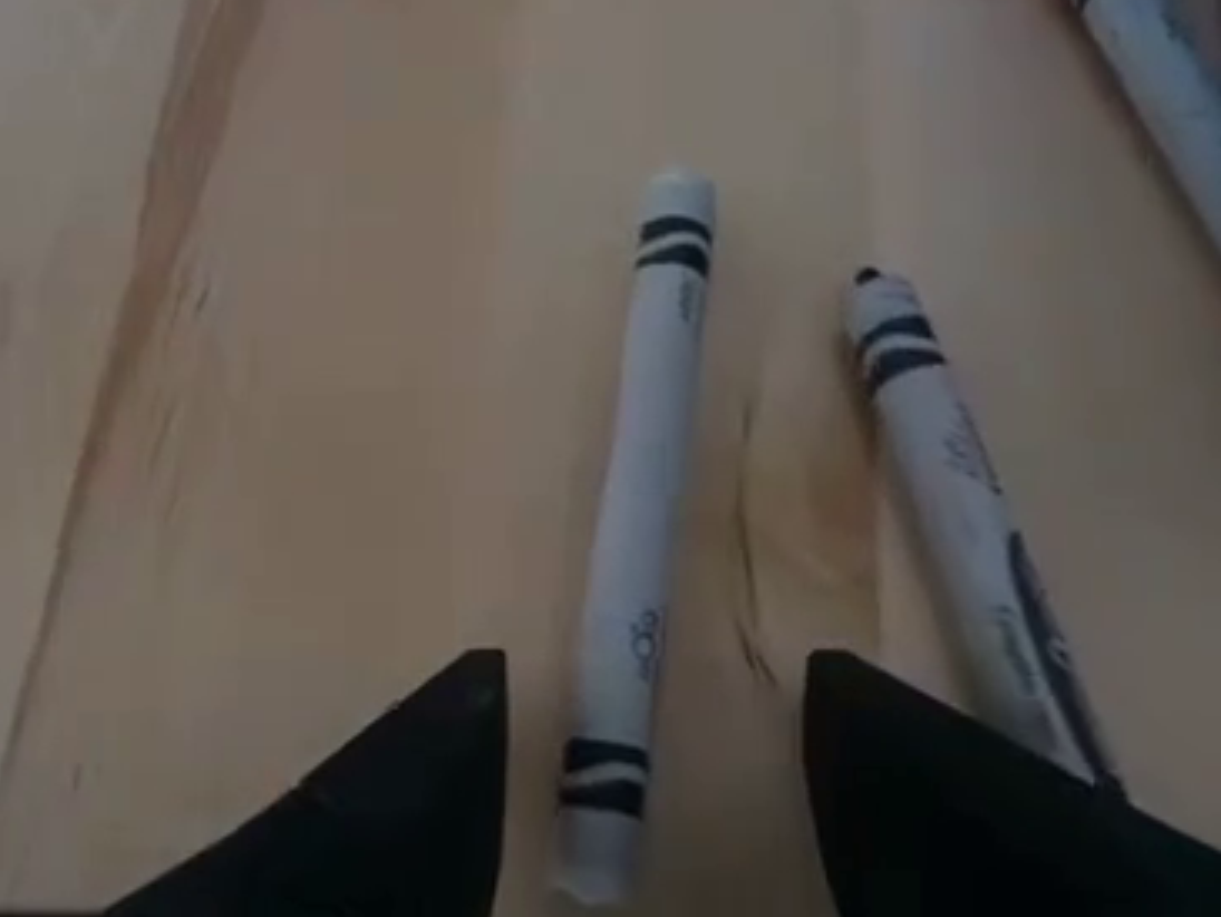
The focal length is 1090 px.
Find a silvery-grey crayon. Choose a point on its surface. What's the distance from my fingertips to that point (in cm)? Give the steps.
Where the fingertips would meet: at (667, 708), depth ≈ 11.0 cm
Silvery-grey crayon: at (660, 376), depth ≈ 11.9 cm
Forward = object depth - fingertip depth = 11.9 - 11.0 = 0.9 cm
Right of the fingertips ≈ 0.0 cm
Down from the fingertips ≈ -3.5 cm
Straight-line distance = sqrt(forward^2 + right^2 + down^2) = sqrt(0.9^2 + 0.0^2 + (-3.5)^2) = 3.6 cm
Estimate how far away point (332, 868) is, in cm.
6.3
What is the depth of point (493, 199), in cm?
13.6
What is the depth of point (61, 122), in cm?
14.6
